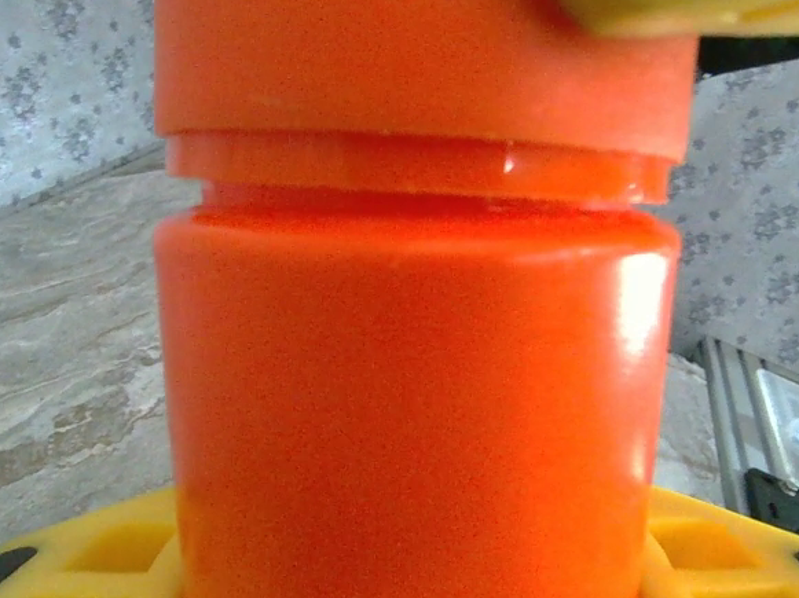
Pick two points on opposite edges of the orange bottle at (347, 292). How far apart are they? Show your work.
Real size ≈ 4.8 cm
Edges: (160, 292), (670, 292)
Apparent size = 670 − 160 = 510 px
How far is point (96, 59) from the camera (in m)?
0.560
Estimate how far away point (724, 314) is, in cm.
66.4
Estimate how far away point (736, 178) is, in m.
0.582
